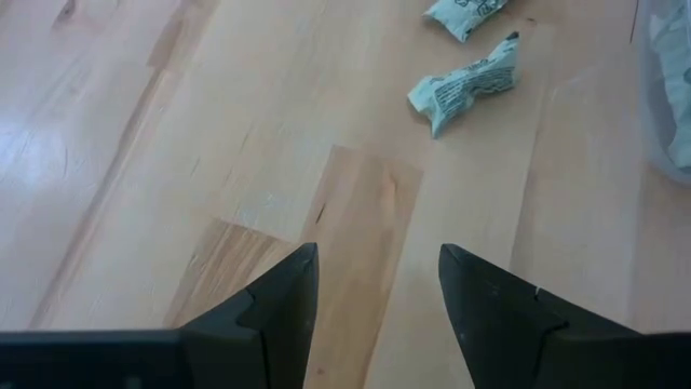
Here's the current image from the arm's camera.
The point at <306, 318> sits 0.088 m from the camera.
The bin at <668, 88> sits 0.156 m from the camera.
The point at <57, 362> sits 0.035 m from the camera.
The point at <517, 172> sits 0.153 m from the camera.
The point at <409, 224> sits 0.150 m from the camera.
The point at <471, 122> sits 0.160 m from the camera.
